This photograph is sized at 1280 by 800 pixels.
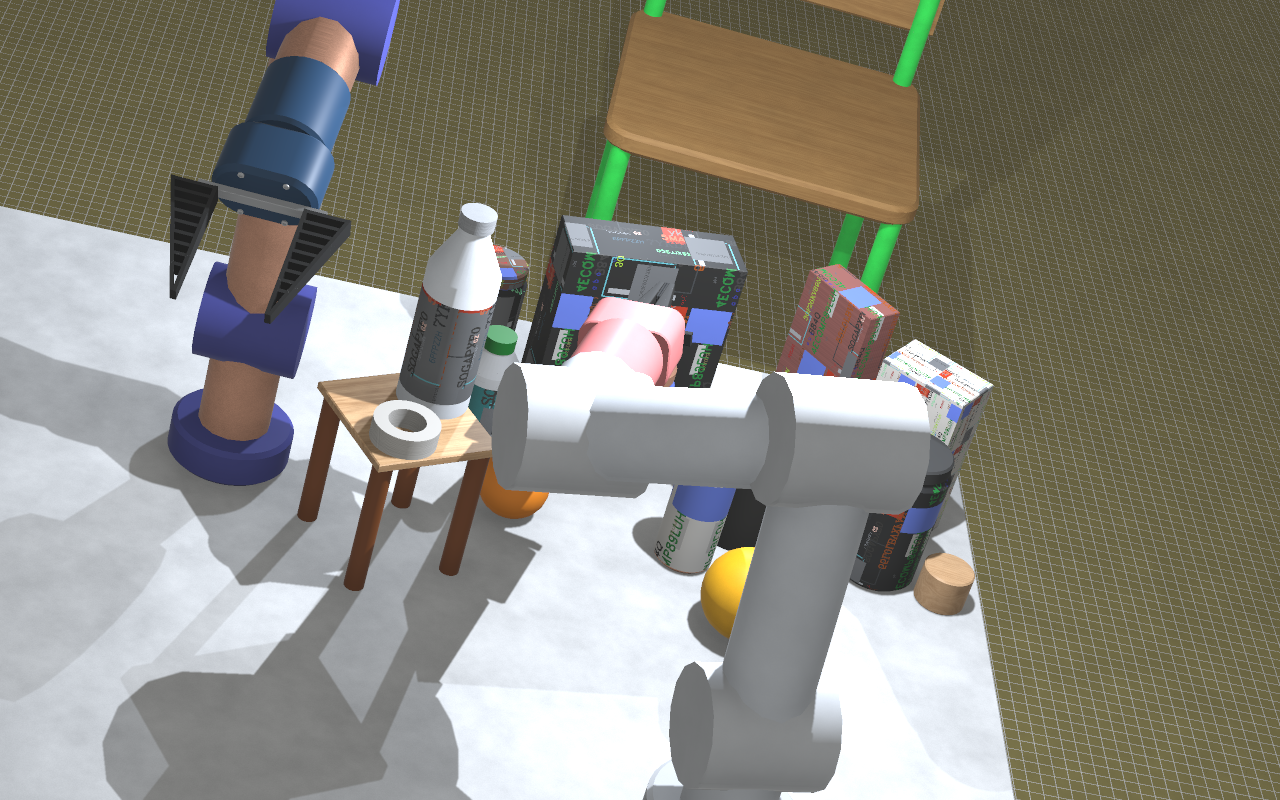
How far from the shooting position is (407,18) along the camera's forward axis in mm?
4661

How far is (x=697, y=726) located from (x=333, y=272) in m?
2.059

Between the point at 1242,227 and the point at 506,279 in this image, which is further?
the point at 1242,227

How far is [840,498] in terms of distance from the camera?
1850mm

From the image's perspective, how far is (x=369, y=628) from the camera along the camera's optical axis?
214.9 cm

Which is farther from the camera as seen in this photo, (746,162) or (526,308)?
(526,308)

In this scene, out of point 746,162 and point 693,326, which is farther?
point 746,162

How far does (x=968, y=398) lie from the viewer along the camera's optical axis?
2363 millimetres

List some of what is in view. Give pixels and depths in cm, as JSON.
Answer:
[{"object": "bottle", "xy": [453, 317], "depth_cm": 212.3}]

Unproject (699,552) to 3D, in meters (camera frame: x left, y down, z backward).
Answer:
(-0.052, 0.134, -2.306)

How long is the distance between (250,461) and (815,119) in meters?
1.610

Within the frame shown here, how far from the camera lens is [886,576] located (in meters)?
2.357

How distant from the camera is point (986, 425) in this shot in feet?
13.185

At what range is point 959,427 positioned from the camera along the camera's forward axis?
237.5 cm

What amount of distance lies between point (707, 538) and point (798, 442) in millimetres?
493

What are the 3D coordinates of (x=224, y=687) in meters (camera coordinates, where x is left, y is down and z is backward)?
(0.324, 0.224, -2.045)

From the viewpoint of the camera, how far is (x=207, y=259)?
2.545 meters

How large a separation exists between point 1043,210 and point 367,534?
2.733 metres
